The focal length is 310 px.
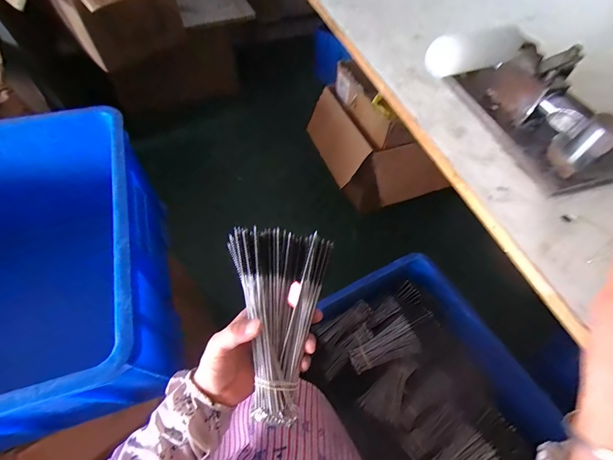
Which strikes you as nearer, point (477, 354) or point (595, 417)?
point (595, 417)

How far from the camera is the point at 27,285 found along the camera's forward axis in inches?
27.15

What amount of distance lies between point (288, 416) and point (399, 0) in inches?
24.45

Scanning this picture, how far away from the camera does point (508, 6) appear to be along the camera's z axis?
514mm

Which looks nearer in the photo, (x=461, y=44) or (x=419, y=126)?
(x=461, y=44)

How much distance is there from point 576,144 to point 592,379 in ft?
0.71

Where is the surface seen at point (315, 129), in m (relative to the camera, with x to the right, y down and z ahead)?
(0.031, -0.338, 1.029)

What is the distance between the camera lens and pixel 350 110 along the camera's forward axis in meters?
0.90

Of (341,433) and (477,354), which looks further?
(477,354)

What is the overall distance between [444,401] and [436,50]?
650 millimetres

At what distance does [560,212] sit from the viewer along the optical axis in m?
0.28

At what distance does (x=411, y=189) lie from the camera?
93.8cm

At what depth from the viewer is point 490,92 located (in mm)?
349

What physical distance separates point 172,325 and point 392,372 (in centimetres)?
47.6

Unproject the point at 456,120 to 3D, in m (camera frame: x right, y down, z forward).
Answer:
(0.168, -0.122, 0.344)

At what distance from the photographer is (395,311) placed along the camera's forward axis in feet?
2.27

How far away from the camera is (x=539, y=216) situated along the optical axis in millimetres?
271

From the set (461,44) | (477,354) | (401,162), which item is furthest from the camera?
(401,162)

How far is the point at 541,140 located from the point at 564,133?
0.116 feet

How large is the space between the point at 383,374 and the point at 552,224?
1.620ft

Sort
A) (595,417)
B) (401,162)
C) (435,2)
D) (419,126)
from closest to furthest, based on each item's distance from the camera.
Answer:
1. (595,417)
2. (419,126)
3. (435,2)
4. (401,162)

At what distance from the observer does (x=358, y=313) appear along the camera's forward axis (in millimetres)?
707

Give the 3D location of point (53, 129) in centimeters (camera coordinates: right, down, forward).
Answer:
(-39.0, -15.5, 47.1)
